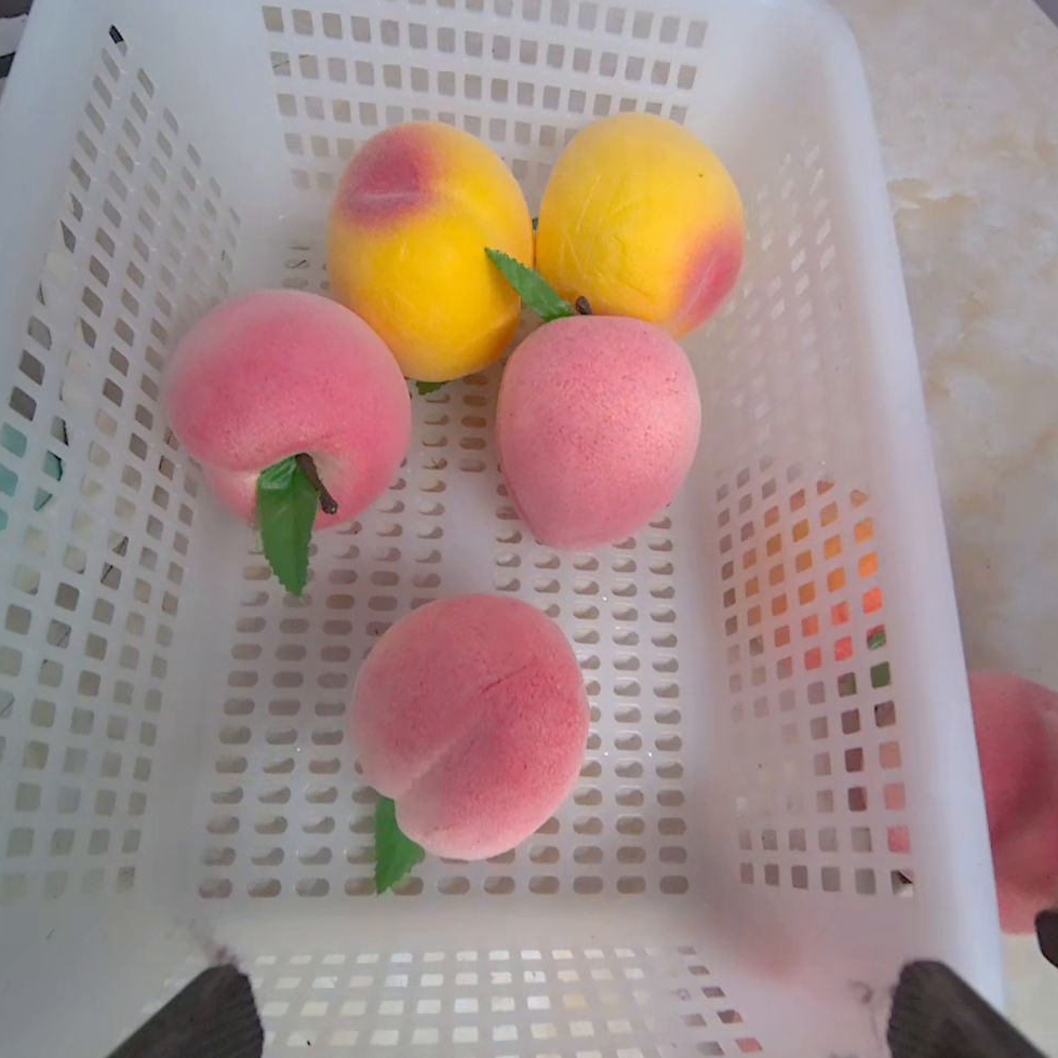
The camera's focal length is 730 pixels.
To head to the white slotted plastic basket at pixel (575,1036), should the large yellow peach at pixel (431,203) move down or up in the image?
down
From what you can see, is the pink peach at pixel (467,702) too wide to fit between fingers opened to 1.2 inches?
yes
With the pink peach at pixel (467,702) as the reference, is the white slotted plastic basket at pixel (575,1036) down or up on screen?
down
